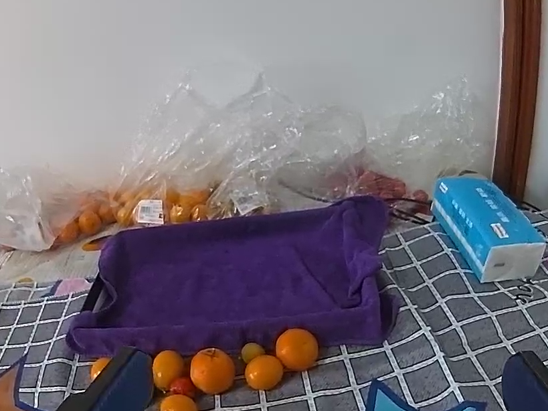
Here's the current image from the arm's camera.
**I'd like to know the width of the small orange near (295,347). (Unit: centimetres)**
I'd say 3.9 cm.

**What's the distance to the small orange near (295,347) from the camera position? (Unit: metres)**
It's 0.364 m away.

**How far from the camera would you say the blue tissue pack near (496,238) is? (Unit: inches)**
Its depth is about 17.0 in.

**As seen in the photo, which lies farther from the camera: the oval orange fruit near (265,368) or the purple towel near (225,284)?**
My answer is the purple towel.

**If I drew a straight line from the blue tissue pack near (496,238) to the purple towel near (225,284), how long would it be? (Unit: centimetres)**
The distance is about 31.8 cm.

